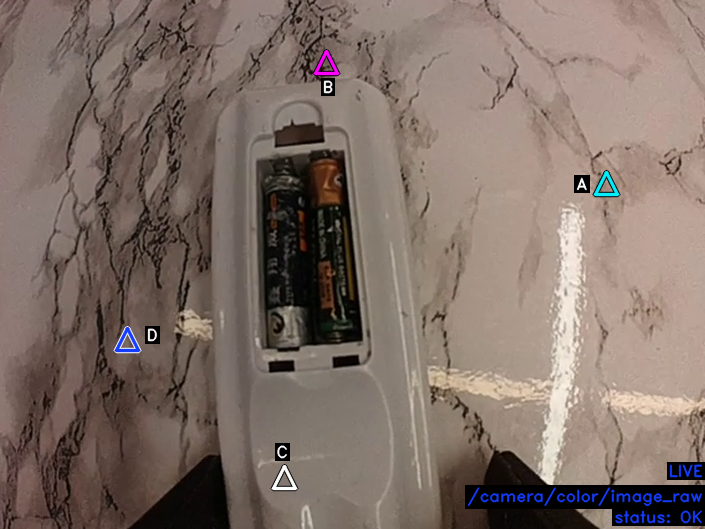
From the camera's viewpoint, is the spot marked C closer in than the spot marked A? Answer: yep
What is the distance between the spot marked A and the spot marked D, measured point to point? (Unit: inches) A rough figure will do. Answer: They're about 6in apart.
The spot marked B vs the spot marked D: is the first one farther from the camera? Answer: yep
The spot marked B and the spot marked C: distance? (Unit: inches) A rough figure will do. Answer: It's about 5in.
